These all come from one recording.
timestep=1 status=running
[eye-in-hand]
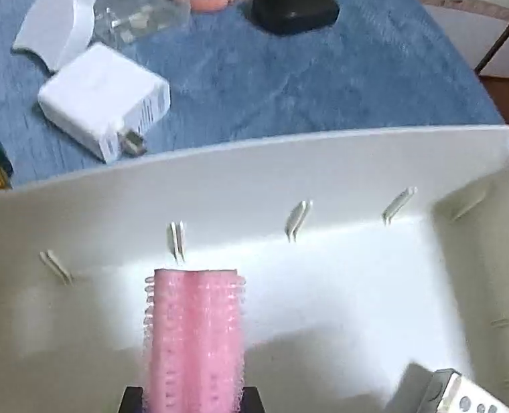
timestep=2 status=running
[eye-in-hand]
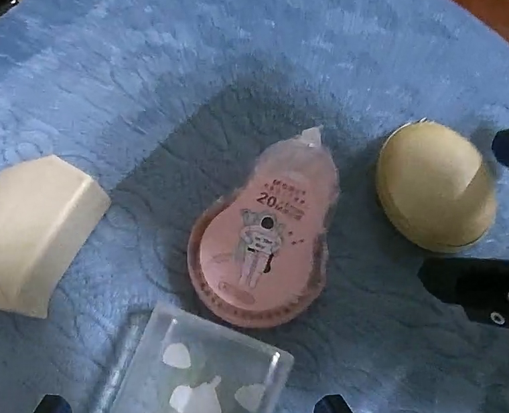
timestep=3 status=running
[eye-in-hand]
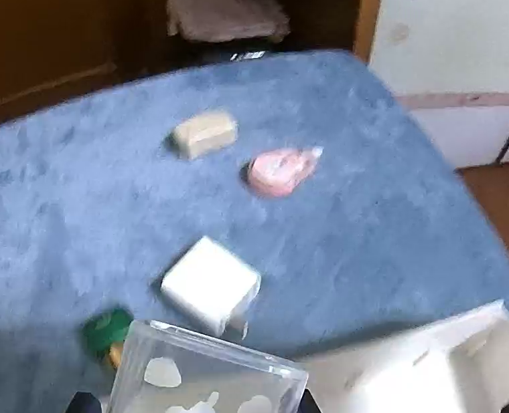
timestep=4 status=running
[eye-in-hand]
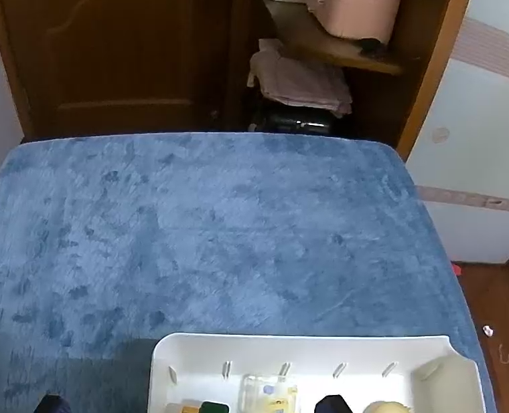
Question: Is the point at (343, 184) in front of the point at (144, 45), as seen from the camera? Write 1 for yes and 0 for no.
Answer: 1

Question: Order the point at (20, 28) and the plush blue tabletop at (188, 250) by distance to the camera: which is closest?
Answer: The plush blue tabletop at (188, 250).

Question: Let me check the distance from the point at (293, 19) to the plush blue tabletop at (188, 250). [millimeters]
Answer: 786 millimetres.

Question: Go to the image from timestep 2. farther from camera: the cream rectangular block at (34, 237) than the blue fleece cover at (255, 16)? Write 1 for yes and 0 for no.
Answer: 0

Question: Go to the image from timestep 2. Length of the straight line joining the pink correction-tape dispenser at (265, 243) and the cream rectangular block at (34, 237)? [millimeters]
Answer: 80 millimetres.

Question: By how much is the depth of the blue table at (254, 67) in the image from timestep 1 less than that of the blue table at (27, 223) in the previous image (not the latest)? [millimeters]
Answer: 96 millimetres.

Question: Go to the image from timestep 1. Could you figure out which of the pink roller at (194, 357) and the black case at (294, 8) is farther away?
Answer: The black case.

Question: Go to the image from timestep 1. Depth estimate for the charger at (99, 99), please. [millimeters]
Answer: 204 millimetres.

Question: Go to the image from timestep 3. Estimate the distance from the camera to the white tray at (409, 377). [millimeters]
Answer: 284 millimetres.

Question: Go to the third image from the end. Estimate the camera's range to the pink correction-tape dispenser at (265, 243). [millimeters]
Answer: 137 millimetres.

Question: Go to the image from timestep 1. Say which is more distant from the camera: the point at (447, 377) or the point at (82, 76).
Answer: The point at (82, 76).

